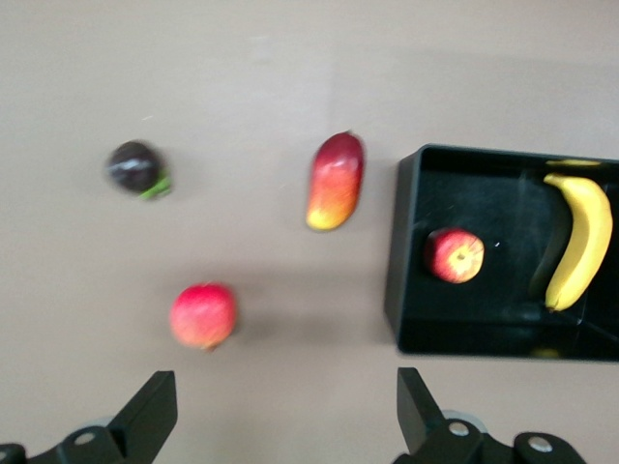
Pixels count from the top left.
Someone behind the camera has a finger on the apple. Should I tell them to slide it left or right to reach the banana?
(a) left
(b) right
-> b
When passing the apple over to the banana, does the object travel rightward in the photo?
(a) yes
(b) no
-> a
